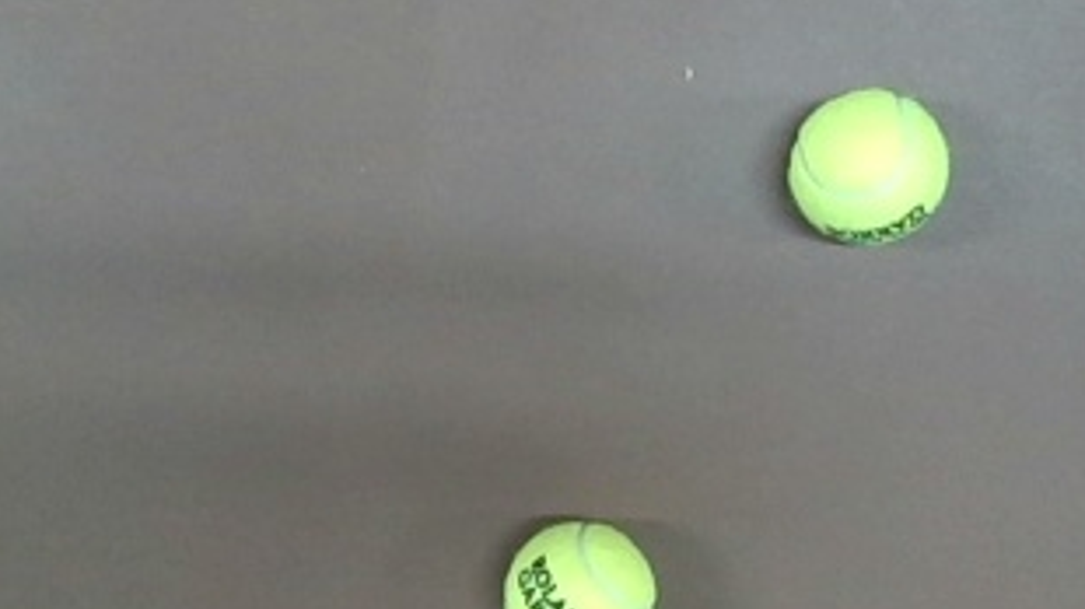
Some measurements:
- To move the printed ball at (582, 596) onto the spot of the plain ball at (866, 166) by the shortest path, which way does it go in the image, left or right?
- Right.
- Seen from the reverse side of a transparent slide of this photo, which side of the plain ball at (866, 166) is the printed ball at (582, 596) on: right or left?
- Right.
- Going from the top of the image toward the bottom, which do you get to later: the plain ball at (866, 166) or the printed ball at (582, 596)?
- The printed ball.
